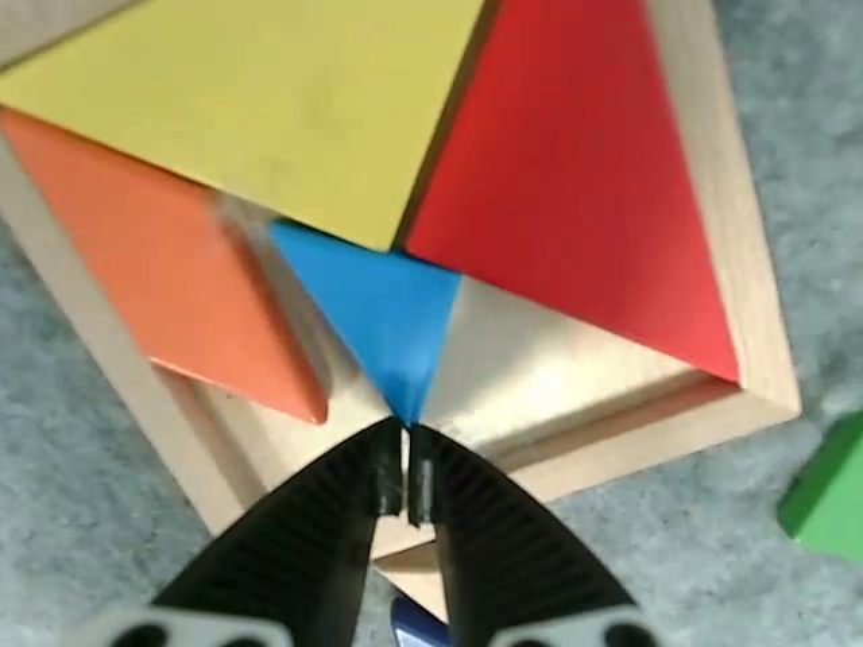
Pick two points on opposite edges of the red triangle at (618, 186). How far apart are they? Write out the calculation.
Physical size ≈ 4.1 cm
Edges: (568, 313), (663, 75)
Apparent size = √((663 - 568)² + (313 - 75)²) = 256 px
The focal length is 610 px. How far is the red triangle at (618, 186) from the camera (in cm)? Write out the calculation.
Distance from the camera = focal length · physical size / apparent size = 610 · 4.1 / 256 = 9.8 cm
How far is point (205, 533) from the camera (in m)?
0.138
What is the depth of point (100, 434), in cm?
12.8
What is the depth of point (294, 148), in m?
0.098
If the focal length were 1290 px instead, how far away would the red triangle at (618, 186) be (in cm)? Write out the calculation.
Distance from the camera = focal length · physical size / apparent size = 1290 · 4.1 / 256 = 20.7 cm
